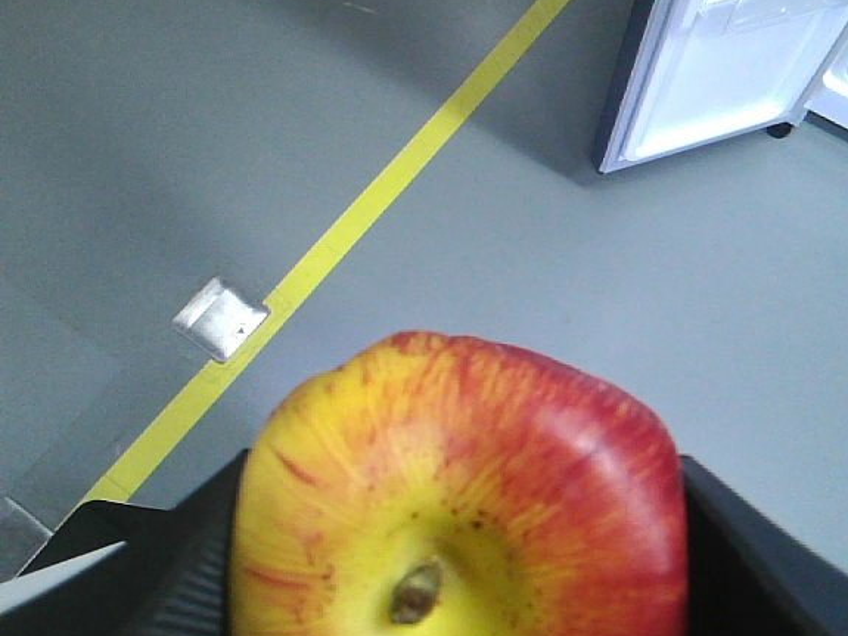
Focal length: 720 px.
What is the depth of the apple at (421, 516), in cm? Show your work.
Real size ≈ 6.1 cm
Edges: (235, 516), (683, 516)
Size in pixels = 683 − 235 = 448 px
Depth = focal length × real size ÷ size in pixels = 720 × 6.1 ÷ 448 = 9.8 cm
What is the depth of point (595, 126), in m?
1.366
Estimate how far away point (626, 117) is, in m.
1.124
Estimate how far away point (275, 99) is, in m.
1.382
